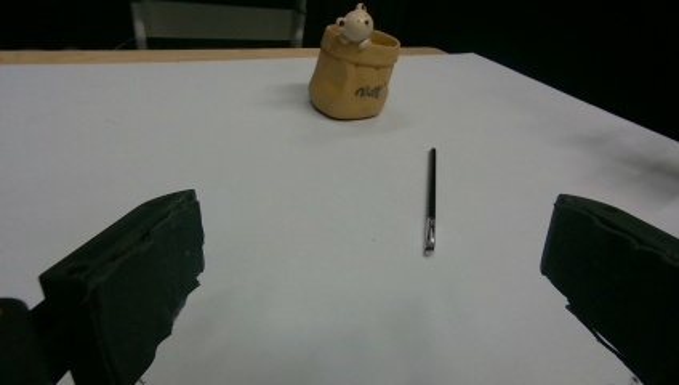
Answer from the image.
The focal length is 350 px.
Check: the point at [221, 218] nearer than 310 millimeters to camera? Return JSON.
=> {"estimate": true}
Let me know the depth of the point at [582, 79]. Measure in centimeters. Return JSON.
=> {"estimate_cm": 105.4}
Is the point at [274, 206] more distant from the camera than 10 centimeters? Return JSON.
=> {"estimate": true}
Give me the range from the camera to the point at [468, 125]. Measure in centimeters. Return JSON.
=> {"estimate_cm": 41.7}
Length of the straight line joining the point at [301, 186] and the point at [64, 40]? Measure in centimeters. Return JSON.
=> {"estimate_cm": 203.8}
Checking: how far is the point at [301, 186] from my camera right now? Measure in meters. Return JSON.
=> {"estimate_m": 0.257}
